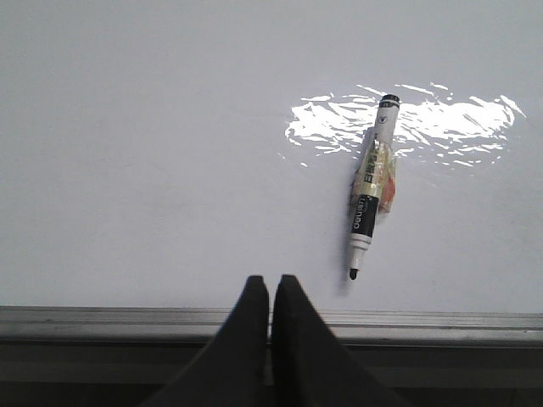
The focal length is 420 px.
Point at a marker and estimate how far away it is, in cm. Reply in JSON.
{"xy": [371, 191], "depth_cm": 28.4}
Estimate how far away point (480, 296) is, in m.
0.290
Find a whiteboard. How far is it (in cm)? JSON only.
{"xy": [128, 170], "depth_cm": 30.8}
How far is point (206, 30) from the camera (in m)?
0.351
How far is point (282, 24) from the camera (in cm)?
35.7
